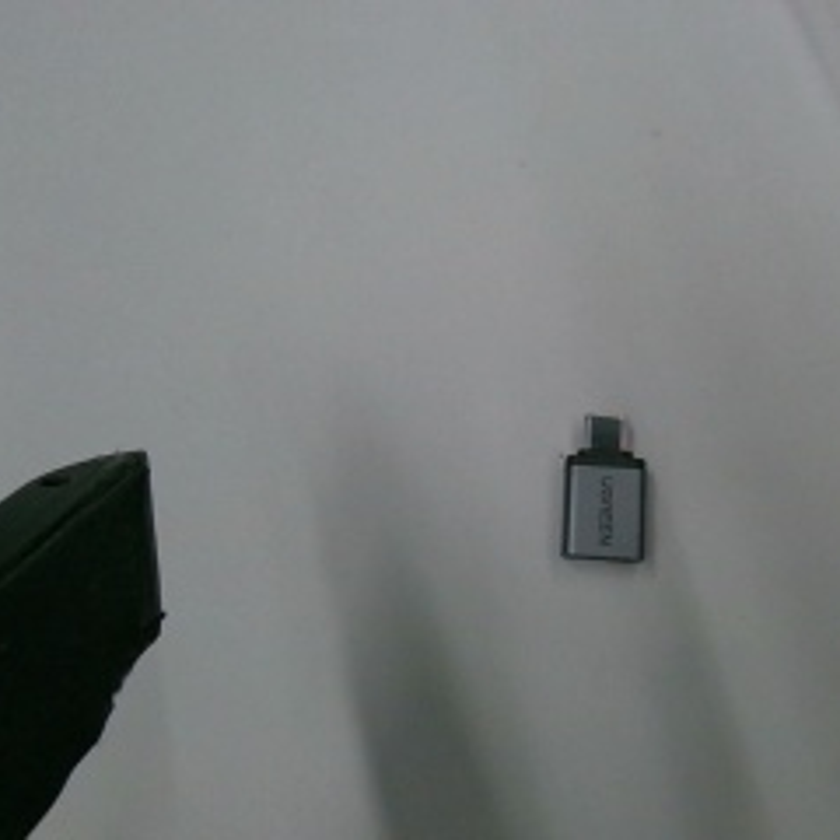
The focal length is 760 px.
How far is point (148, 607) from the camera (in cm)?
8.6
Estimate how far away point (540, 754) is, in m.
0.131
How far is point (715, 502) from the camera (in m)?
0.141
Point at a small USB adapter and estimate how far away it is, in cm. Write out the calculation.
Location: (603, 467)
Edge pixels: (601, 557), (607, 417)
Size in the image = sqrt((607 - 601)^2 + (557 - 417)^2) = 140 px
Real size: about 2.6 cm
Depth = focal length * real size / size in the image = 760 * 2.6 / 140 = 14.1 cm
